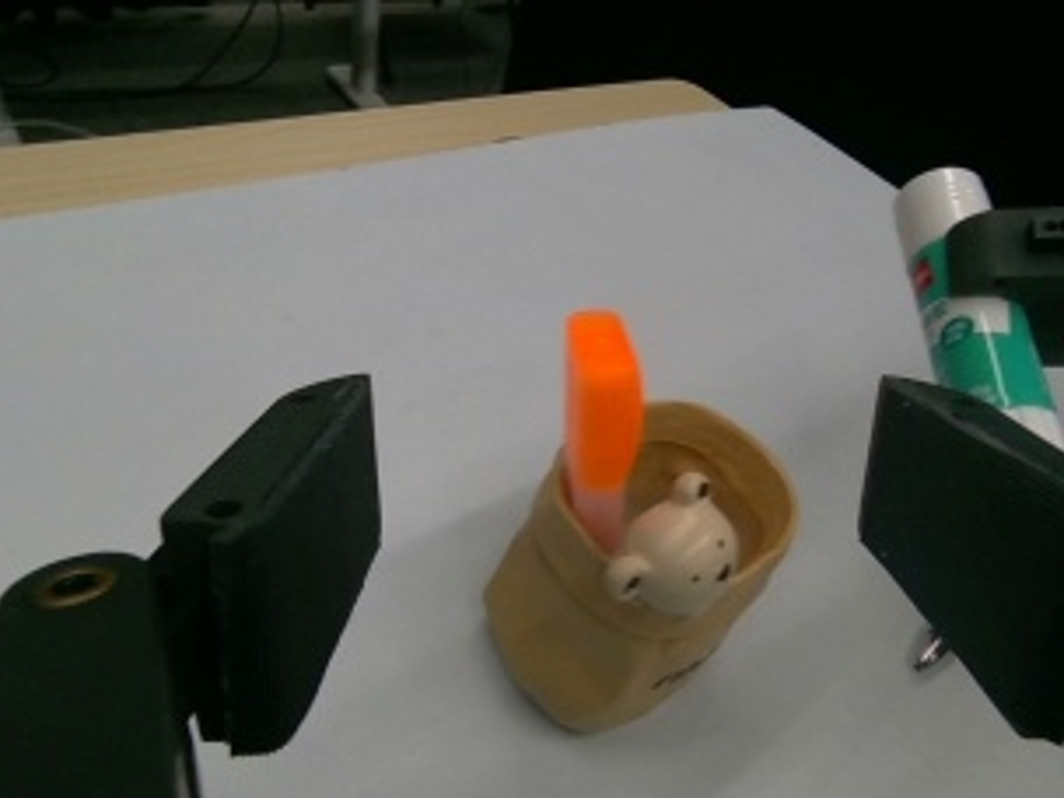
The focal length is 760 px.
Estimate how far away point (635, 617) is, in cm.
19.9
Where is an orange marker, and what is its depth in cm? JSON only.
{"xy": [603, 400], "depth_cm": 17.1}
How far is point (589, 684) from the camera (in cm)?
22.0
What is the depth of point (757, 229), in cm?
49.4
